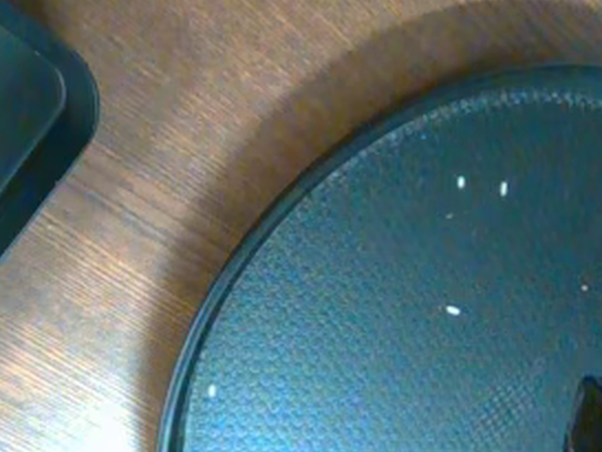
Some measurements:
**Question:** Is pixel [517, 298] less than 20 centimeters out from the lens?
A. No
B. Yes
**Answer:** A. No

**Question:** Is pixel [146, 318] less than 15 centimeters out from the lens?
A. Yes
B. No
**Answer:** B. No

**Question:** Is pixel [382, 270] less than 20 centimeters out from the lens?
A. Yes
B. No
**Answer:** B. No

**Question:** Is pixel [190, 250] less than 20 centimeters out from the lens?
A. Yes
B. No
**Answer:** B. No

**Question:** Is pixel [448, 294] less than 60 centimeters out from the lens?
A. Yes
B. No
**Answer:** A. Yes

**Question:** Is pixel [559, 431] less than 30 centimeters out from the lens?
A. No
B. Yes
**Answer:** A. No

